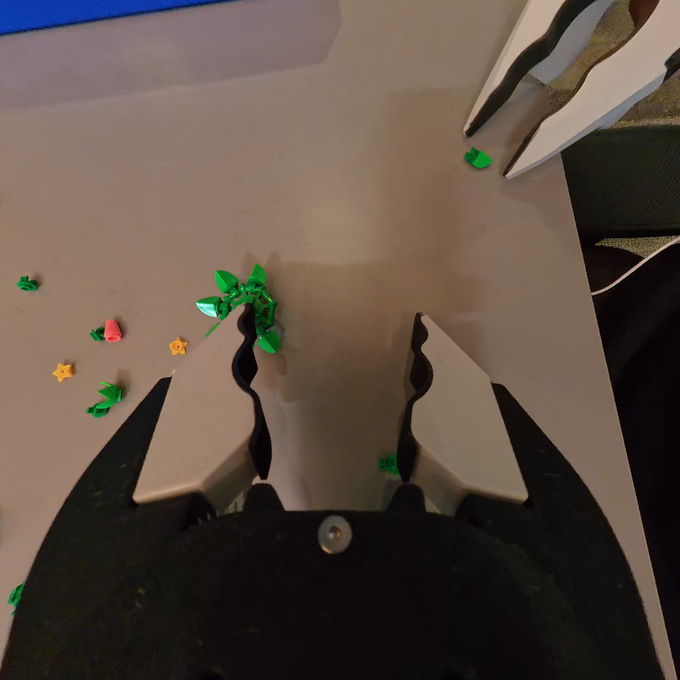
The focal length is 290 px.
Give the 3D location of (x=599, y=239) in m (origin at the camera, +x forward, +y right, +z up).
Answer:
(0.249, 0.226, 0.088)

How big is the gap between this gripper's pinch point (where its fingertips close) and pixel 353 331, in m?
0.017

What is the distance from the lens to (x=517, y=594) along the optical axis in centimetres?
4.3

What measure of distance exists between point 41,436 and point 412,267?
230mm

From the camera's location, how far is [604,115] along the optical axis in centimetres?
13.7

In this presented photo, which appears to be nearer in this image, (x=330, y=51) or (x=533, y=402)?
(x=533, y=402)

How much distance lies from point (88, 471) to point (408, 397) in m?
0.134

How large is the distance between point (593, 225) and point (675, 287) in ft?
0.323

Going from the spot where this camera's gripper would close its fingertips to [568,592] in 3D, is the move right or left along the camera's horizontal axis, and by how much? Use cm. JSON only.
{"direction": "right", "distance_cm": 3.7}

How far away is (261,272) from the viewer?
0.151m

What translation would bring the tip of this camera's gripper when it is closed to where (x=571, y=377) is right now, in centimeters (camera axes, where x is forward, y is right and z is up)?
(0.5, 12.8, -3.5)

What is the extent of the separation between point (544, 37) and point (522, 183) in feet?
0.213

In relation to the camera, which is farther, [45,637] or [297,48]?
[297,48]

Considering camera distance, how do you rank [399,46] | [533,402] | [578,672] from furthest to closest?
[399,46] > [533,402] > [578,672]

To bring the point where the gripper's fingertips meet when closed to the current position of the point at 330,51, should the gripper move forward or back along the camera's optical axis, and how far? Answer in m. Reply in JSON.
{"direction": "forward", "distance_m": 0.043}

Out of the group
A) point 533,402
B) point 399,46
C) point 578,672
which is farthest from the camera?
point 399,46

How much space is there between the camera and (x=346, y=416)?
157mm

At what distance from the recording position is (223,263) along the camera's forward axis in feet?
0.567

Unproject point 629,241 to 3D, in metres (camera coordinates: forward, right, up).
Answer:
(0.252, 0.257, 0.087)

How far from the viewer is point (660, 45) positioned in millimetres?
119

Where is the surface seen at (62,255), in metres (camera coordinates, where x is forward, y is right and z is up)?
(0.175, -0.170, 0.052)

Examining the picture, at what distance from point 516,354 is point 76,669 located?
18.6cm

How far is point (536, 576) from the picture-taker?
45 millimetres

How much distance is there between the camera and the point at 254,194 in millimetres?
180

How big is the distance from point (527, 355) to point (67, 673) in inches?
7.51

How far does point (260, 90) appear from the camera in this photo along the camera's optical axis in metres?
0.191

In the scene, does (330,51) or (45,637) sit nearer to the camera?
(45,637)
